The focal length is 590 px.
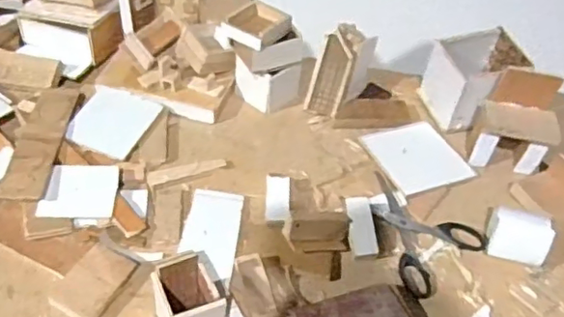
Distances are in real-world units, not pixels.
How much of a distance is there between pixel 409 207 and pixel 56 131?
419 mm

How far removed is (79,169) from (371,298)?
0.346 m

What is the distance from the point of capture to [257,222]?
0.644 metres

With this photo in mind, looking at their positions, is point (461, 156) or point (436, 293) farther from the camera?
point (461, 156)

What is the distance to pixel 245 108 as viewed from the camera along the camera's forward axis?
0.770 m

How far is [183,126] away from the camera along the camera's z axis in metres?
0.735

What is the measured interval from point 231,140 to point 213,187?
0.251ft

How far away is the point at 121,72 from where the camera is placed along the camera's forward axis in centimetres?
76.9

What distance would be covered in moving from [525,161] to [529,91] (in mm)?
83

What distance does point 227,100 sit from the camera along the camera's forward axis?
775 mm

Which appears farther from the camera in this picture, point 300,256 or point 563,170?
point 563,170

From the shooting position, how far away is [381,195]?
675 millimetres

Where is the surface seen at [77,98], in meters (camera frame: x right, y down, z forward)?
(-0.267, -0.079, 0.744)

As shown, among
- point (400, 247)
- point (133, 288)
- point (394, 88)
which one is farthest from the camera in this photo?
point (394, 88)

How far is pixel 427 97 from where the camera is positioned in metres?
0.798

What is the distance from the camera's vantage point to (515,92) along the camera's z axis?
71.5cm

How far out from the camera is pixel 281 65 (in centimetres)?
72.7

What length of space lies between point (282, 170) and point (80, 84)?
1.009 ft

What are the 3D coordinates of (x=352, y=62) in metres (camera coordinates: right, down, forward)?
(0.086, -0.119, 0.752)

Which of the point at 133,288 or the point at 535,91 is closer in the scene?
the point at 133,288

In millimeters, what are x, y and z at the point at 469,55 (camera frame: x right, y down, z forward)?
(244, -135, 820)

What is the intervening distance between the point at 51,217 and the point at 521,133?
51.9 cm

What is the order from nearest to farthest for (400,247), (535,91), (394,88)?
1. (400,247)
2. (535,91)
3. (394,88)
